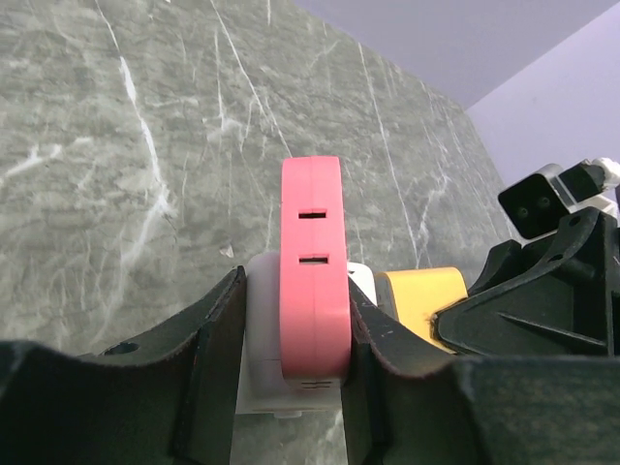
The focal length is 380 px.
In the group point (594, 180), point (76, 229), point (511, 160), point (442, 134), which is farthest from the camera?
point (511, 160)

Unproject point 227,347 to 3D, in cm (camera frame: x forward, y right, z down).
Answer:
(10.5, -2.3, 3.1)

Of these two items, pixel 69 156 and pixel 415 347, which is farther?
pixel 69 156

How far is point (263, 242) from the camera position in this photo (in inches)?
8.97

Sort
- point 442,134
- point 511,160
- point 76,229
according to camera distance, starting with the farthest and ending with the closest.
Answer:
point 511,160 > point 442,134 > point 76,229

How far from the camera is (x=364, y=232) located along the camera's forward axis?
0.305 m

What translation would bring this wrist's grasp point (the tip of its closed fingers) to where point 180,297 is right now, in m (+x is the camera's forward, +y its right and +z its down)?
(0.028, -0.054, 0.012)

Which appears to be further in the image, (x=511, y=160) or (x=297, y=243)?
(x=511, y=160)

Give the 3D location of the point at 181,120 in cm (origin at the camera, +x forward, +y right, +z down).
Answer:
(22.7, -7.6, -6.9)

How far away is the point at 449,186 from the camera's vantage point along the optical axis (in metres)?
0.479

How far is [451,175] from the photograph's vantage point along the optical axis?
0.501 meters

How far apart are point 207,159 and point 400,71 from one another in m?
0.430

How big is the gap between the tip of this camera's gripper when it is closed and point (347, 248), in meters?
0.136

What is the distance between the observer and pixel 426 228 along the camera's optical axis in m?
0.384

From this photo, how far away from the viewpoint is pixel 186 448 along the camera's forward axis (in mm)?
75

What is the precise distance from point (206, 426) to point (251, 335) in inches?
1.60

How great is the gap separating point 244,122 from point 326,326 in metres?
0.209

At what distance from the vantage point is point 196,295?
0.602 feet

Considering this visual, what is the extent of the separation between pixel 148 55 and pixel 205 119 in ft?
0.166

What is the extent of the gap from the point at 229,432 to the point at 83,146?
0.482ft

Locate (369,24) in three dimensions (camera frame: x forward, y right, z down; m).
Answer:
(0.477, 0.077, -0.266)

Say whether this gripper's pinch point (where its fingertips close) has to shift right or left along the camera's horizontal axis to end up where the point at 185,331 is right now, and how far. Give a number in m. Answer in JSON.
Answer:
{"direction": "left", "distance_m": 0.022}

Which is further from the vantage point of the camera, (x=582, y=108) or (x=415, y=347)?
(x=582, y=108)

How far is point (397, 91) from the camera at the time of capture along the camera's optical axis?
50.7cm

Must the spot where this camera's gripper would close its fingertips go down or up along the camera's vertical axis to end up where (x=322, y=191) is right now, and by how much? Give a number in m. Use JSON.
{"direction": "up", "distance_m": 0.029}

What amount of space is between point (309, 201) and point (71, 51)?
0.591ft

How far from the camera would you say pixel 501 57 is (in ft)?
2.055
